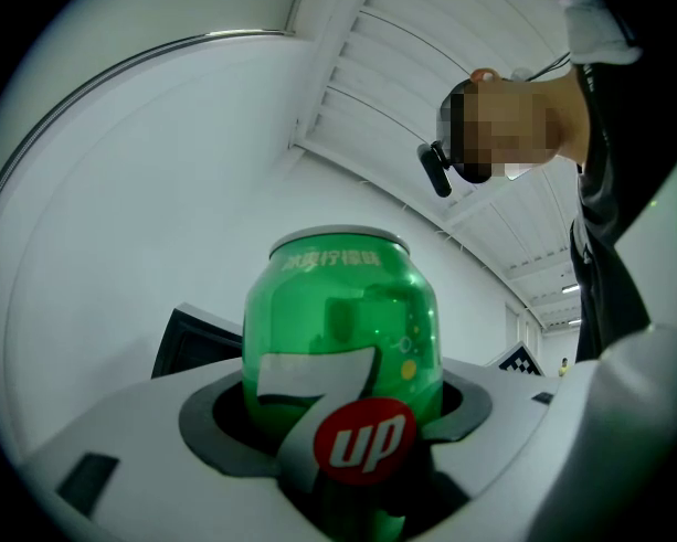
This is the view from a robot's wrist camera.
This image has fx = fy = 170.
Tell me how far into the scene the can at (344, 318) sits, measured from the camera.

Roughly 7 centimetres.

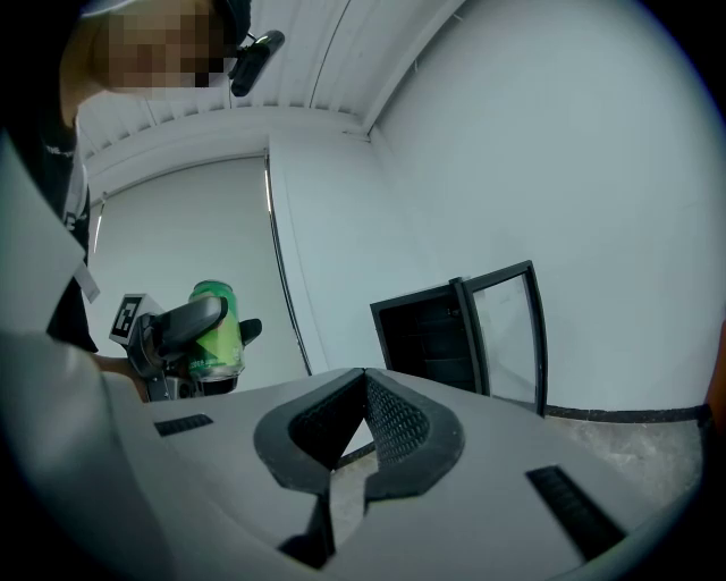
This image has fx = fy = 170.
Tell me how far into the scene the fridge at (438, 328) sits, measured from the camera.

Roughly 81 centimetres.

